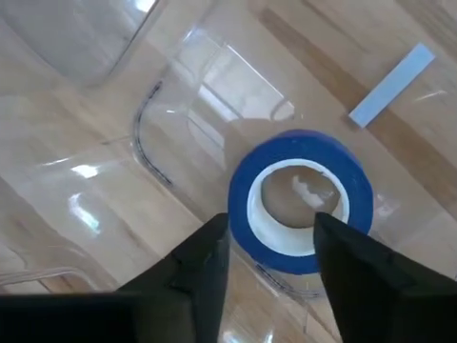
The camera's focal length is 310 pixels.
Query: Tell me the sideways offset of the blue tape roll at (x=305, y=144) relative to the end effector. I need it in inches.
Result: Best guess: 0.5in right.
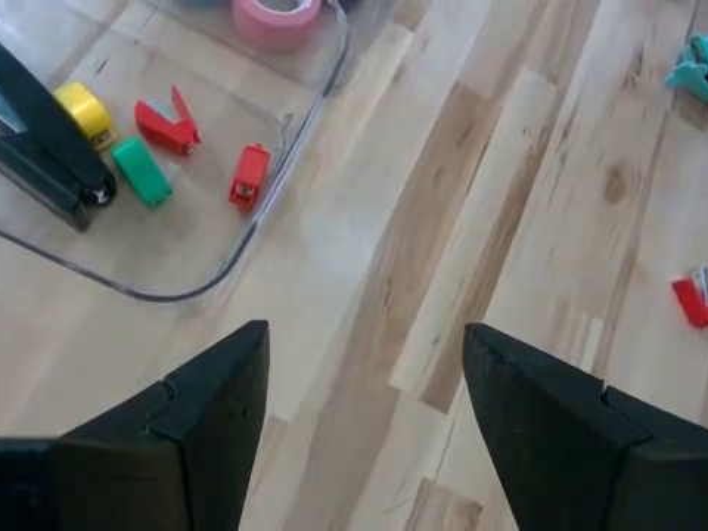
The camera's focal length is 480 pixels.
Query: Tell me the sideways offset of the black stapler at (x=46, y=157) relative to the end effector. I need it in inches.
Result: Best guess: 6.3in left.
